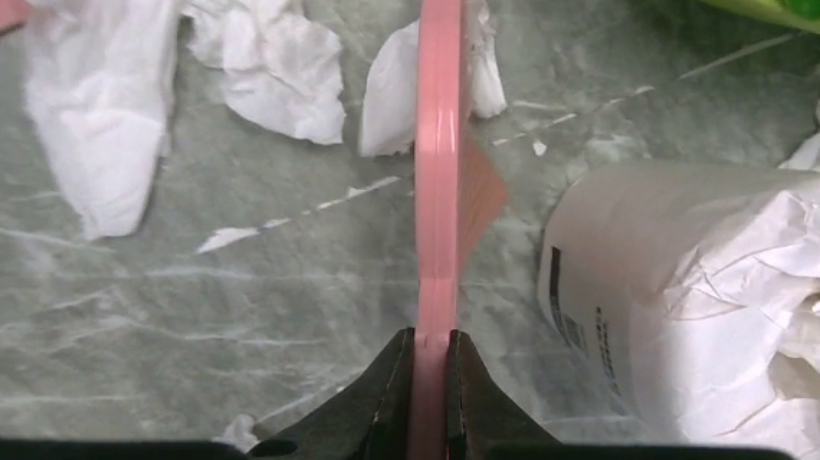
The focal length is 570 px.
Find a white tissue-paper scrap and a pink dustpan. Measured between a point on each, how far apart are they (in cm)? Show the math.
White tissue-paper scrap: at (101, 26), depth: about 19.4 cm
Pink dustpan: at (12, 7), depth: about 19.1 cm
Offset across the image: about 2.9 cm
Depth offset = 19.4 - 19.1 = 0.3 cm
Total distance = sqrt(offset across the image^2 + depth offset^2) = sqrt(2.9^2 + 0.3^2) = 2.9 cm
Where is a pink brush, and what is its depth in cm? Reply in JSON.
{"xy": [475, 197], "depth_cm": 24.6}
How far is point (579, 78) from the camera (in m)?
0.250
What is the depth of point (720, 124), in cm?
27.4
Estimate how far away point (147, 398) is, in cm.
23.9
